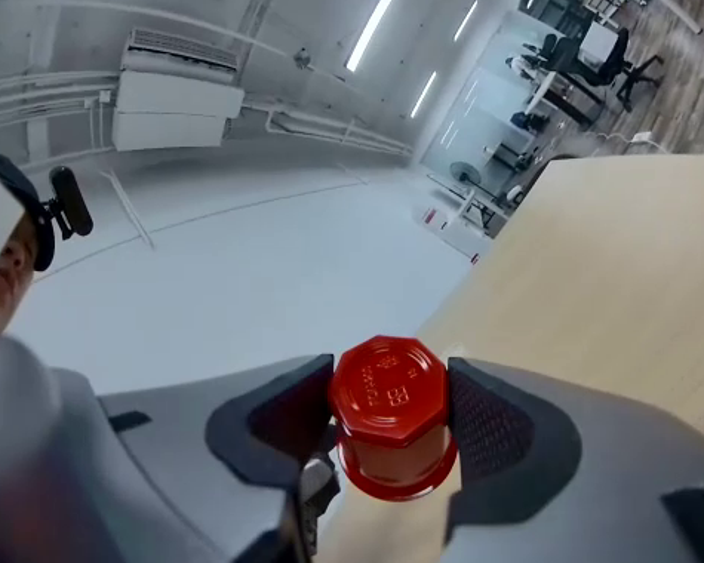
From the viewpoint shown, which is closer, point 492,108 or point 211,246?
point 211,246

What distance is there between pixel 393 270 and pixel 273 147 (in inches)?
98.31

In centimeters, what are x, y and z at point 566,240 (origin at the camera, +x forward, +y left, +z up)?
(28.6, -38.5, 6.3)

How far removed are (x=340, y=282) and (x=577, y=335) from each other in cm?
118.6

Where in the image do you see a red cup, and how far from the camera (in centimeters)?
(389, 414), 7.7 centimeters

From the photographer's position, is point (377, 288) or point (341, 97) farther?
point (341, 97)

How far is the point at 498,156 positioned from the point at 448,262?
158.45 inches

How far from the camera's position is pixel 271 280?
114.4cm

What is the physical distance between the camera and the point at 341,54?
8.024 feet

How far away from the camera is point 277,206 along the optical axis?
1.68 m

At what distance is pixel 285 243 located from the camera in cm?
139.6

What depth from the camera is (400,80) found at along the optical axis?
12.431 ft

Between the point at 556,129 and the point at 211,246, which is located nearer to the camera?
the point at 211,246

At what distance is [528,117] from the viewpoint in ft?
10.30

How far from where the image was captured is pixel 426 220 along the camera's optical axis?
2529 mm

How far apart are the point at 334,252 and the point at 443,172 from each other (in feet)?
15.53

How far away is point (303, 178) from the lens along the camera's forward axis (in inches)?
89.82

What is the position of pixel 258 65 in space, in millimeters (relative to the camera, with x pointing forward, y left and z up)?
(1861, 1222, 2426)
